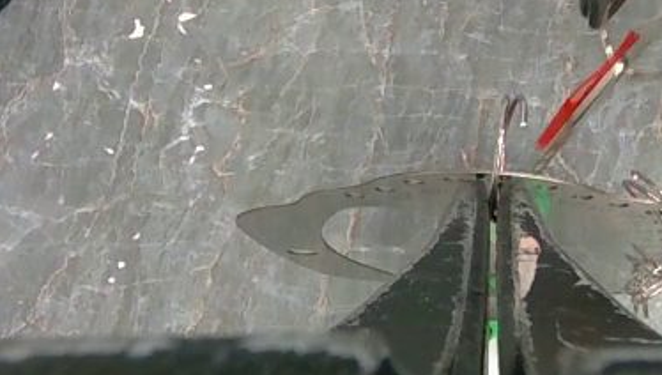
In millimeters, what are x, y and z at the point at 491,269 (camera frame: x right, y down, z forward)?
(22, 11, 102)

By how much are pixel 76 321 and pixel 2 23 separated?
16.3cm

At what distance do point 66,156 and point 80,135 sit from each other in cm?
1.2

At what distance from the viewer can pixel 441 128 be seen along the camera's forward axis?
35.3 centimetres

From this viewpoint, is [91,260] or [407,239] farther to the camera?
[91,260]

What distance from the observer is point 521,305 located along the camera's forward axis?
0.087 meters

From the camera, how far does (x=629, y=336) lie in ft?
0.241

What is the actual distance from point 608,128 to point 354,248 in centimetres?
12.6

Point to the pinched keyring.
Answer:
(292, 225)

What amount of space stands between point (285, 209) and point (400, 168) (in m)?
0.055

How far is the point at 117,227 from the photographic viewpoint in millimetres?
379

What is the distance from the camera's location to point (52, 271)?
38.0 cm

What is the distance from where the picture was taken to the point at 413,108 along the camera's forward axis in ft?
1.177

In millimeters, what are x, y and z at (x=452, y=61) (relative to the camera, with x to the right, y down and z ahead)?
(58, -60, 360)

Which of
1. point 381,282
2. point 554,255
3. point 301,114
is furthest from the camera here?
point 301,114

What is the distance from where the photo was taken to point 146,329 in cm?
36.2

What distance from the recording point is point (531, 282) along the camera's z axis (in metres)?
0.094

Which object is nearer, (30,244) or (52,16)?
(30,244)
